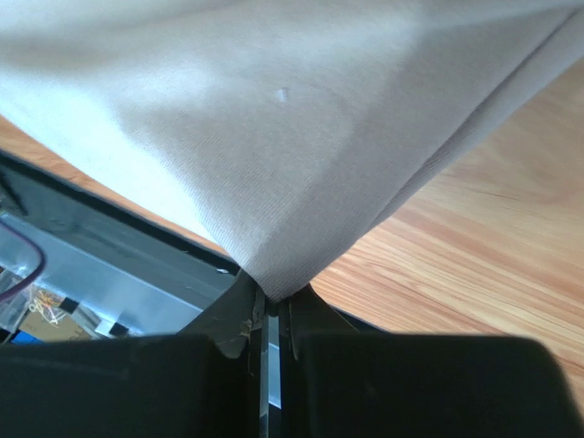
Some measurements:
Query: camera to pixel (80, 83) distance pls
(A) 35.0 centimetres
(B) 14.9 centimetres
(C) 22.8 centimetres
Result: B
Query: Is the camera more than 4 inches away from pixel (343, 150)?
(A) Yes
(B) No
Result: A
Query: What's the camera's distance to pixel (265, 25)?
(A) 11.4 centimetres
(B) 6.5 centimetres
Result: A
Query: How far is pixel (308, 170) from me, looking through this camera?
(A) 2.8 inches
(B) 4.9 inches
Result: B
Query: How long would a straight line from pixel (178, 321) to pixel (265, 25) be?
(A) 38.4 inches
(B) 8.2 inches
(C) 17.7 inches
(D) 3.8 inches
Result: C
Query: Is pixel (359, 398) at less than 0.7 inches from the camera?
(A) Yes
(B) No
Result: B
